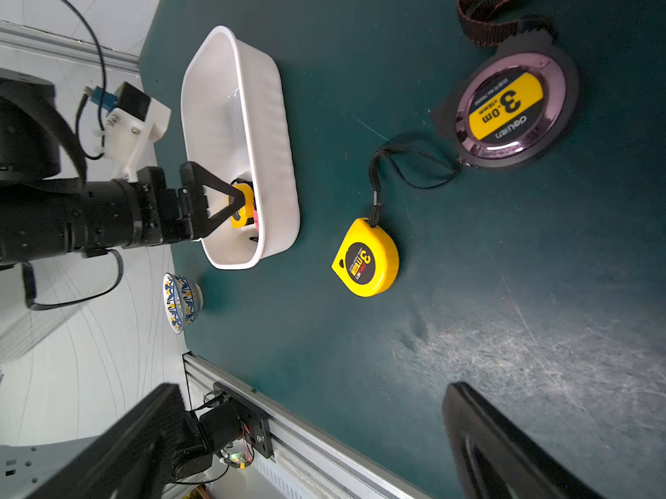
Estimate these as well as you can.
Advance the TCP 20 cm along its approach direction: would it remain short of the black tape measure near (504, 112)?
No.
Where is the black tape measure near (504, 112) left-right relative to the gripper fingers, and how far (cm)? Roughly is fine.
For the black tape measure near (504, 112): 11 cm to the right.
